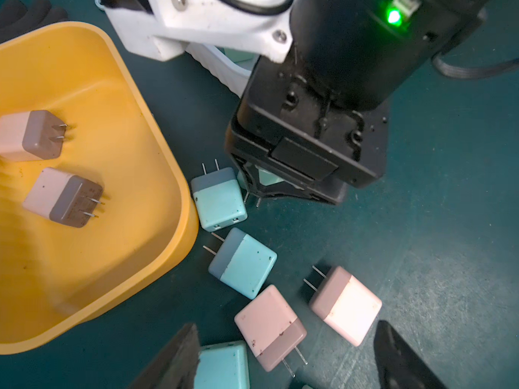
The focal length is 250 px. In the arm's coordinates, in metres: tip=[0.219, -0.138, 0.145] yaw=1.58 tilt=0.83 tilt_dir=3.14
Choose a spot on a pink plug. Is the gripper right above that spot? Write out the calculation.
Pink plug: pixel (265, 320)
Where the gripper would land: (285, 299)
Error right in the picture ≈ -0.015 m
Error up in the picture ≈ -0.013 m
Picture right, in the arm's axes = (cos(yaw), sin(yaw)) = (cos(1.58), sin(1.58)) = (-0.009, 1.000)
Picture up, in the arm's axes = (-sin(yaw), cos(yaw)) = (-1.000, -0.009)
Move = error right × picture right + error up × picture up = -0.015 × (-0.009, 1.000) + (-0.013) × (-1.000, -0.009) = (0.013, -0.015) m
Goal = tip + move = (0.219, -0.138) + (0.013, -0.015) = (0.232, -0.153) m
Length of the move = √(0.013² + (-0.015)²) = 0.01985 m
Lined up (within 0.02 m)? 0.01985 < 0.02, so yes
